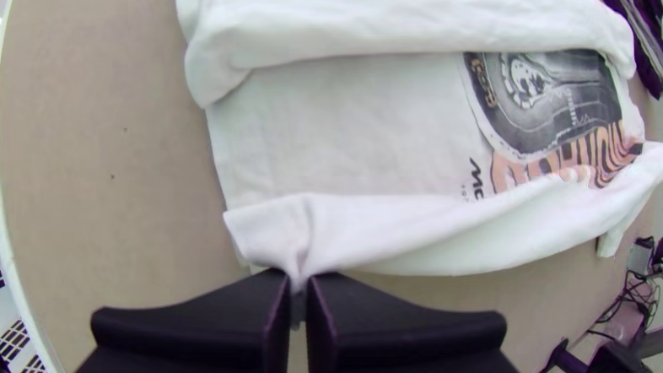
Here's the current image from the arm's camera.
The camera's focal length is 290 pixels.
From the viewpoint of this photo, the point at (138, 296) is 15.8 cm away.
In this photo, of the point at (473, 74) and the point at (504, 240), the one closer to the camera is the point at (504, 240).
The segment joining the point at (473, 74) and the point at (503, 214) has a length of 11.6 cm.
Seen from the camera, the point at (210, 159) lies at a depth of 16.2 cm.
